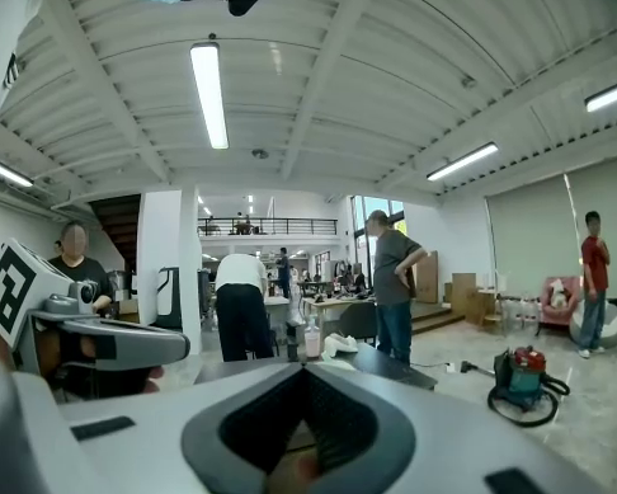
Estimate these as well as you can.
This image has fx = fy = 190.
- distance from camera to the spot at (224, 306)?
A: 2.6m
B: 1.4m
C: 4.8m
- B
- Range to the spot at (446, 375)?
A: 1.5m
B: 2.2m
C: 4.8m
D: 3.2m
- A
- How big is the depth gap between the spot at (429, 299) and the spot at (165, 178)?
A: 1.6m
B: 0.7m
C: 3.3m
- A
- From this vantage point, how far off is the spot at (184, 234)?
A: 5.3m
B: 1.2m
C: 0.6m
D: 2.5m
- D
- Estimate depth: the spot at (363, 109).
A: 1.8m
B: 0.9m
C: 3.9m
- A
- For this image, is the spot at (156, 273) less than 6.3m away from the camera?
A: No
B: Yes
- B
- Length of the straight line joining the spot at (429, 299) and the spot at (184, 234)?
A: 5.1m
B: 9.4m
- A
